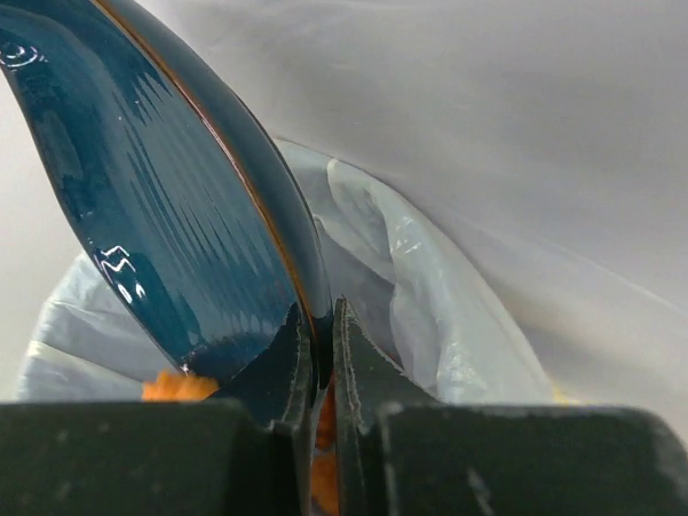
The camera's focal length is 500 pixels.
Checking the plate at 155,197 against the point at 279,201, the farther from the camera turns out to be the plate at 155,197.
The point at 580,77 lies at roughly 11.8 cm from the camera.
The distance from the camera to the point at 284,235 is 11.8 cm.
From the lens, the point at 69,40 is about 13.8 cm away.
The point at 187,25 sits deeper in the scene than the point at 132,114, by 6.5 cm.
Measured from the camera, the point at 452,254 is 23.1 cm away.
